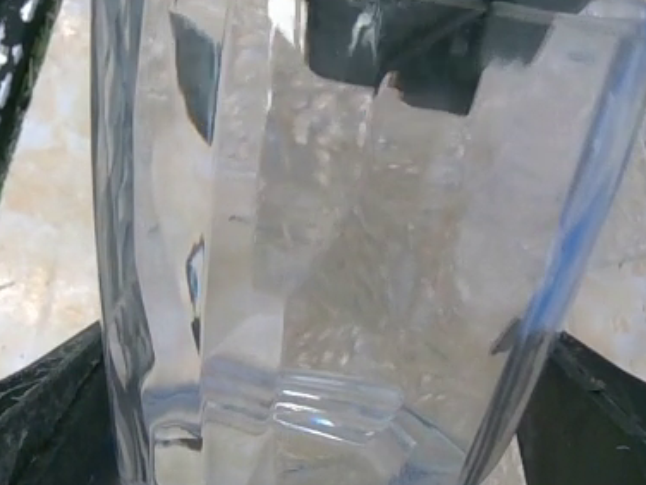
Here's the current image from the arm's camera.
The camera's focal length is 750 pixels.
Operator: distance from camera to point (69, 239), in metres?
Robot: 0.285 metres
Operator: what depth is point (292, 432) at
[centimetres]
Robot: 10.6 centimetres
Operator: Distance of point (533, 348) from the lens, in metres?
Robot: 0.111 metres
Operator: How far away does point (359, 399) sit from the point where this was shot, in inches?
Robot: 4.1 inches
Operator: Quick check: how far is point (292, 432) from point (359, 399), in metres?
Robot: 0.011 metres
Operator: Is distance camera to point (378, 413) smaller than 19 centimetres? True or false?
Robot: true
